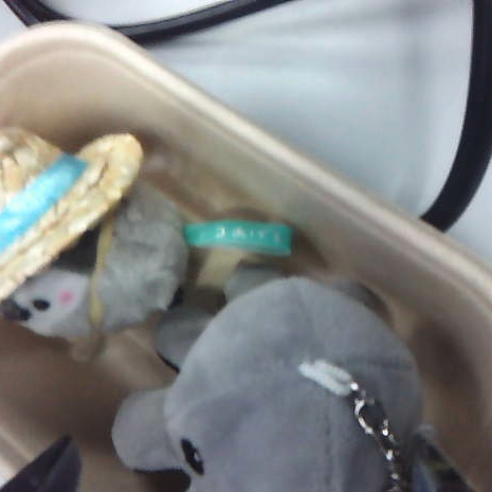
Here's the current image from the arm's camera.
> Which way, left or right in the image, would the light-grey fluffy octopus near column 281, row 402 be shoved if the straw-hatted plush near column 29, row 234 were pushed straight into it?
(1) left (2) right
2
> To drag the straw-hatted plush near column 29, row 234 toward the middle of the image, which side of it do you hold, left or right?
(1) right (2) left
1
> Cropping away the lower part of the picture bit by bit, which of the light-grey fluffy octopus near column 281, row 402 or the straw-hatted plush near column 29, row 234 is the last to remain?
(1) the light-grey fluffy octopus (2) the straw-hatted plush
2
